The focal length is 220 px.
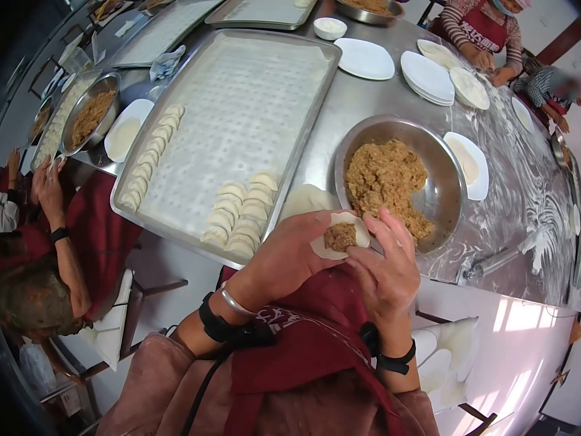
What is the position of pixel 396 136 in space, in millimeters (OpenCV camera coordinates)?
(233, -182, 431)

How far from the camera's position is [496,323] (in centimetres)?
101.1

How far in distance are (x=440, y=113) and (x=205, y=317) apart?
28.45 inches

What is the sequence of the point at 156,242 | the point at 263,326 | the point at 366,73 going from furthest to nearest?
the point at 156,242 > the point at 366,73 > the point at 263,326

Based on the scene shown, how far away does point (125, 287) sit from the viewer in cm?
54.4

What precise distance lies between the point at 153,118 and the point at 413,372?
748 mm

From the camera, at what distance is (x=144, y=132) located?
42.2 centimetres

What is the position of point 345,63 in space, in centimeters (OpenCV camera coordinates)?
(13.8, -41.6, 48.0)

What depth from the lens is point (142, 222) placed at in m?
0.380

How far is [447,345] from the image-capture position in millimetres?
489

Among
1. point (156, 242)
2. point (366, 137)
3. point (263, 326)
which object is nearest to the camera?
point (263, 326)

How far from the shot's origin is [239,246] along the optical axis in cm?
39.9

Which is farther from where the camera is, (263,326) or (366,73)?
(366,73)

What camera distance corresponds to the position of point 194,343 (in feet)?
0.768

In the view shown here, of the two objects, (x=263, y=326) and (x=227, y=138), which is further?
(x=227, y=138)

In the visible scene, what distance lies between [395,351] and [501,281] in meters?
0.502

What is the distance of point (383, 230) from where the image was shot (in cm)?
23.0

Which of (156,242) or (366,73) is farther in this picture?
(156,242)

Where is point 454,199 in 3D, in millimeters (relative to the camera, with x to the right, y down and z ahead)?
(343, -40, 377)

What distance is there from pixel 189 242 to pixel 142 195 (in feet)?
0.581

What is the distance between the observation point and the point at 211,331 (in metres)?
0.239

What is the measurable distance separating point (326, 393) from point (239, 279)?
6.28 inches

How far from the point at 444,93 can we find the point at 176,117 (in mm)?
718
